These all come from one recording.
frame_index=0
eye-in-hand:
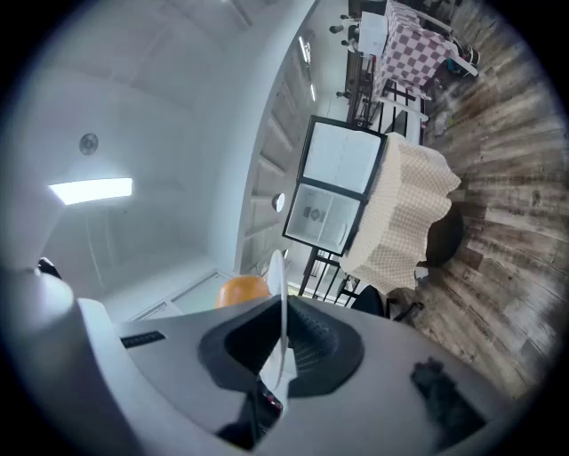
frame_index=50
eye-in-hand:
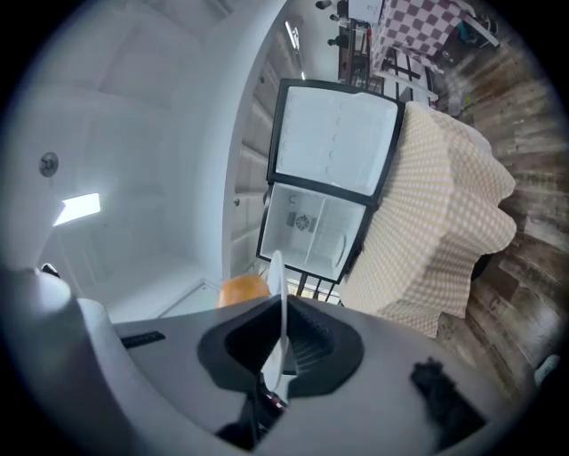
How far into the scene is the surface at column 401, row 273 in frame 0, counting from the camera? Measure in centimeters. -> 53.5
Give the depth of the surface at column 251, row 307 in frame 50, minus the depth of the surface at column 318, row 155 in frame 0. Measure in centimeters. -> -65.1
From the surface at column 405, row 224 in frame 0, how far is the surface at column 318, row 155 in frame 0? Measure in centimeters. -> 58.5
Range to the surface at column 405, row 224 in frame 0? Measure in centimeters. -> 43.4
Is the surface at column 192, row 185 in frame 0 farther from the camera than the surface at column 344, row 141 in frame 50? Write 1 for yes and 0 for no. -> 1
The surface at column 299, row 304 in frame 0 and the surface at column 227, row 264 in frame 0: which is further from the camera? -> surface at column 227, row 264 in frame 0
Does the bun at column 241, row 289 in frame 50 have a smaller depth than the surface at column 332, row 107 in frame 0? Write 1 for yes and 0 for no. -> 1
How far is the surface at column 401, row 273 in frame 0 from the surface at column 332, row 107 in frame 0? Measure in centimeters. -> 444.5
